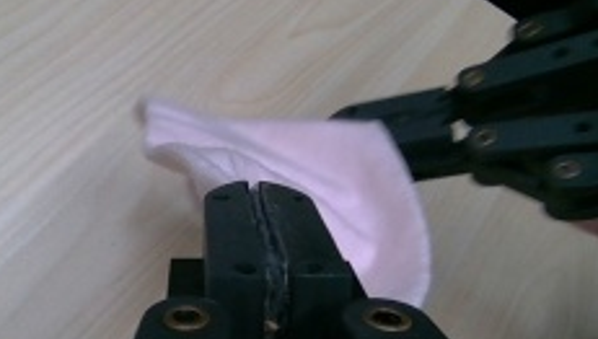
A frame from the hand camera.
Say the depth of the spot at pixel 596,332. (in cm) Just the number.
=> 31.1
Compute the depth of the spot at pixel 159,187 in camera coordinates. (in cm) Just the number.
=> 26.9
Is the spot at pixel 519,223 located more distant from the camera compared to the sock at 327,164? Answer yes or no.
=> yes
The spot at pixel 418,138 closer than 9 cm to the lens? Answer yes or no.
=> no
